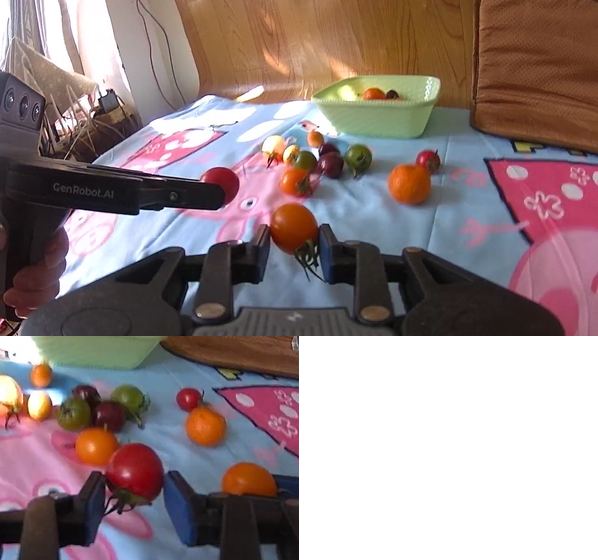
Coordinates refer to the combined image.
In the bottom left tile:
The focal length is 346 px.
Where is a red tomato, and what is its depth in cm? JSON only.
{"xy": [136, 473], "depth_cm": 14.7}
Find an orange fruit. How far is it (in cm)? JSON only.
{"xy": [205, 425], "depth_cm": 29.8}
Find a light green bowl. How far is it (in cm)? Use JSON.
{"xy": [86, 348], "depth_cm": 34.9}
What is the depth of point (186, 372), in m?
0.44
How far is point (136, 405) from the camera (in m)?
0.30
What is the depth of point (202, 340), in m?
0.55
